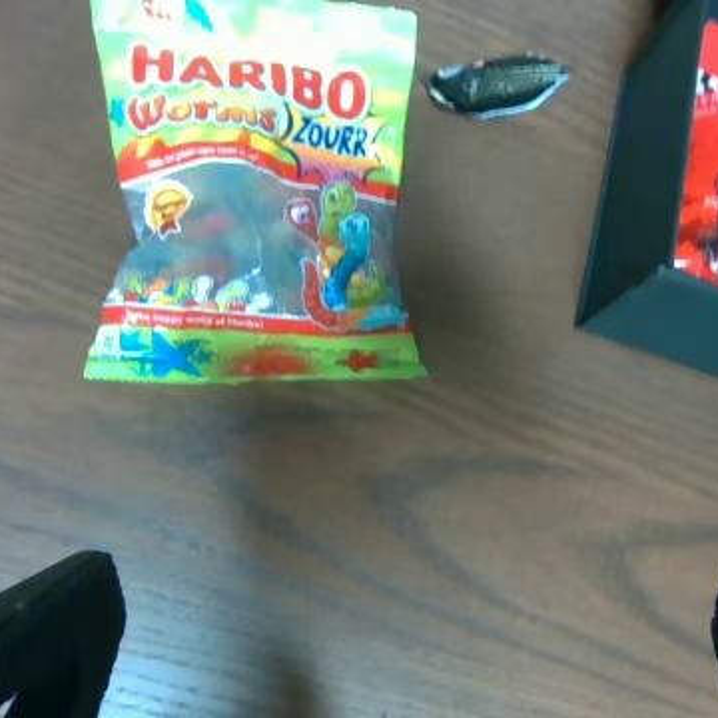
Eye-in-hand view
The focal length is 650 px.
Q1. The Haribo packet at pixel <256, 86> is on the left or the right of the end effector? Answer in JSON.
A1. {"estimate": "left"}

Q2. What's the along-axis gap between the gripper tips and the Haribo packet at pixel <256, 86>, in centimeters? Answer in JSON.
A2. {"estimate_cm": 24.1}

